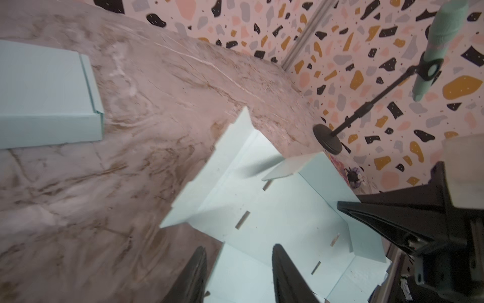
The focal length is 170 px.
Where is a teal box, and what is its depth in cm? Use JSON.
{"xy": [51, 105], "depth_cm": 17.4}
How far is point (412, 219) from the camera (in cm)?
14.7
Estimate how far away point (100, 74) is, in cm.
27.5
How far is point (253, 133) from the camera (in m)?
0.154
